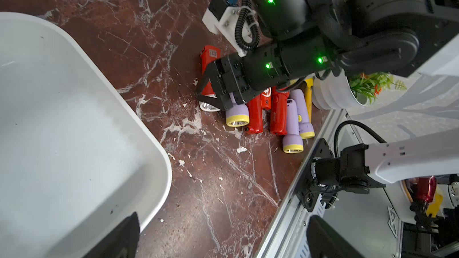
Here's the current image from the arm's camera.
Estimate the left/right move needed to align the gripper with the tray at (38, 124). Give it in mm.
left: 219
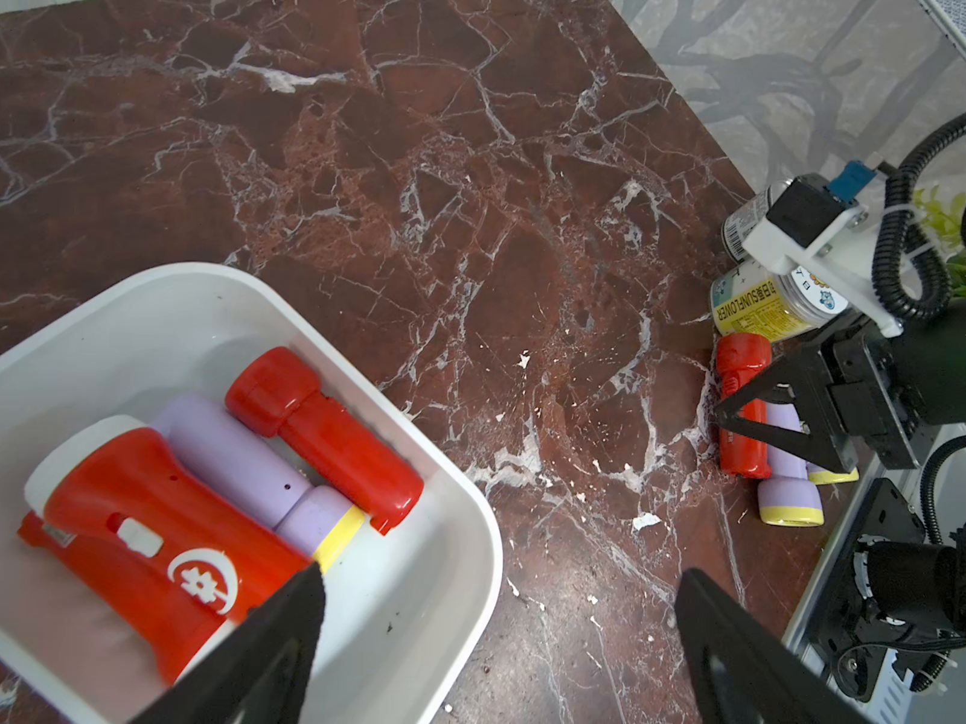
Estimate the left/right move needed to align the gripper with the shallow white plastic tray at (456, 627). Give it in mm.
left: 23
